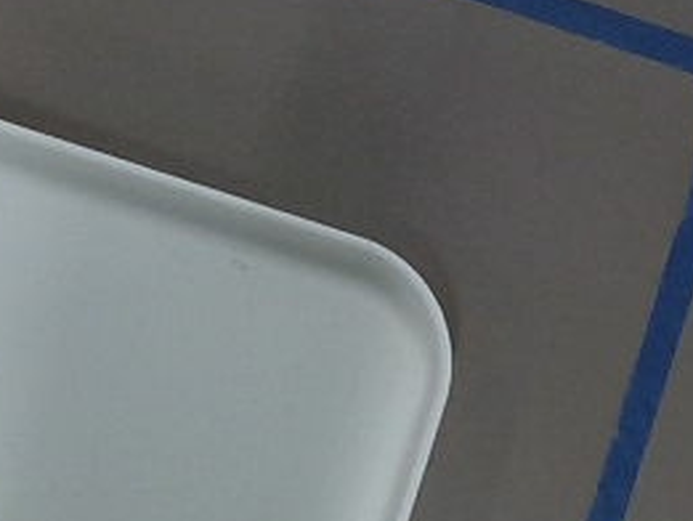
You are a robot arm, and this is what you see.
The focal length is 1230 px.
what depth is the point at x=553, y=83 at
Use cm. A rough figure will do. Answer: About 35 cm.
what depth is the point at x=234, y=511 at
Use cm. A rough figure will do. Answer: About 35 cm.
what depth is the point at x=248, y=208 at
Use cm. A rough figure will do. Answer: About 35 cm.
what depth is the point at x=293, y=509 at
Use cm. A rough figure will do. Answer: About 35 cm.
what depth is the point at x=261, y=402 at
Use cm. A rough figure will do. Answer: About 35 cm.
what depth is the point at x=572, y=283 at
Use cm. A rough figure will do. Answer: About 35 cm.
